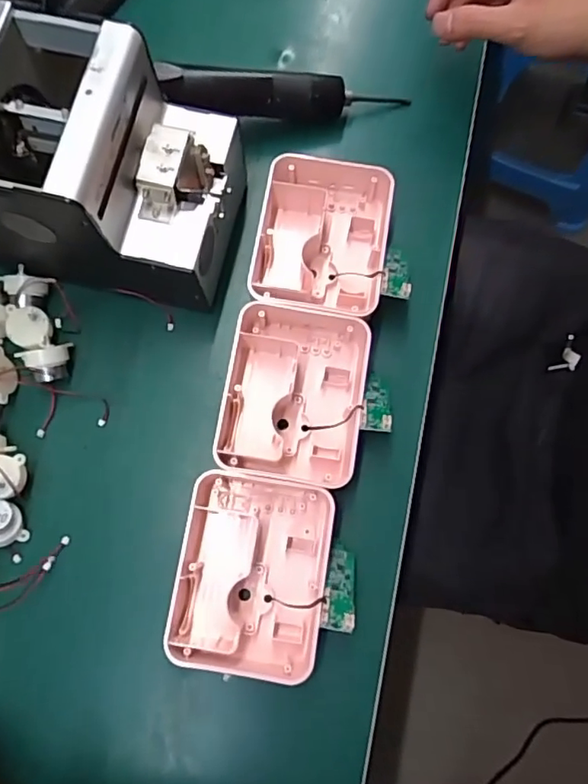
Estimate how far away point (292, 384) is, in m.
0.395
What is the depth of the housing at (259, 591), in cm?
39.0
